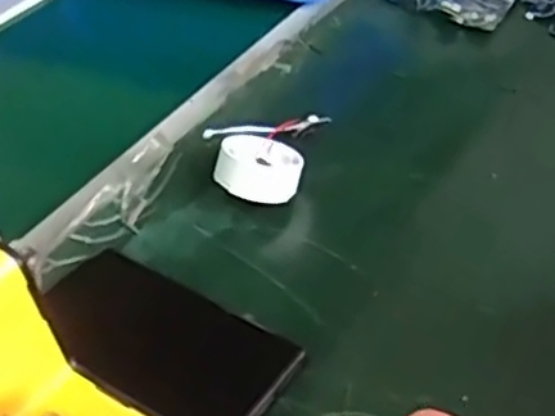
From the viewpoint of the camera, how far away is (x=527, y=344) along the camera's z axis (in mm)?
404

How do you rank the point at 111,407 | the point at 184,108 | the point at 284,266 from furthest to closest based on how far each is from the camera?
the point at 184,108, the point at 284,266, the point at 111,407

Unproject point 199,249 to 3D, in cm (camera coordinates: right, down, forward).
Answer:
(-4.7, 2.5, 50.5)

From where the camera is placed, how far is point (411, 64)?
2.106ft

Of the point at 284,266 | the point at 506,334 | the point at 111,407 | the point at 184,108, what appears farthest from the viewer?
the point at 184,108

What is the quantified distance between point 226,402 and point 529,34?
42.3 cm

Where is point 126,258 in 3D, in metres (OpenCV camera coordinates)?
(-0.091, 0.030, 0.504)

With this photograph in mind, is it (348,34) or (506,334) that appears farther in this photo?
(348,34)

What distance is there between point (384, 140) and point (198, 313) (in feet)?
0.63

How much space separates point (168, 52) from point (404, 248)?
0.50 metres

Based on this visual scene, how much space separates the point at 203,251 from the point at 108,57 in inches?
19.71

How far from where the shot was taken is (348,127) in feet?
1.91

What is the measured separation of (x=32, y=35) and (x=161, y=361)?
0.63 m

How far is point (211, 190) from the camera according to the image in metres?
0.53

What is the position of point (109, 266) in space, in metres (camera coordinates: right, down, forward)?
(-0.101, 0.034, 0.500)

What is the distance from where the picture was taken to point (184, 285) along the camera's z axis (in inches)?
18.77

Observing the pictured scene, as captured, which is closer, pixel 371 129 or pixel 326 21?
pixel 371 129

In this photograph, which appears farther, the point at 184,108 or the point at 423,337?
the point at 184,108

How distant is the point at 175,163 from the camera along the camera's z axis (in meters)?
0.56

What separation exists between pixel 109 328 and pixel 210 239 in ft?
0.27

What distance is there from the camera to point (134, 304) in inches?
18.75

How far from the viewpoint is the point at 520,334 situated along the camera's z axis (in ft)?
1.35

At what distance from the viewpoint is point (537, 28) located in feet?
2.15
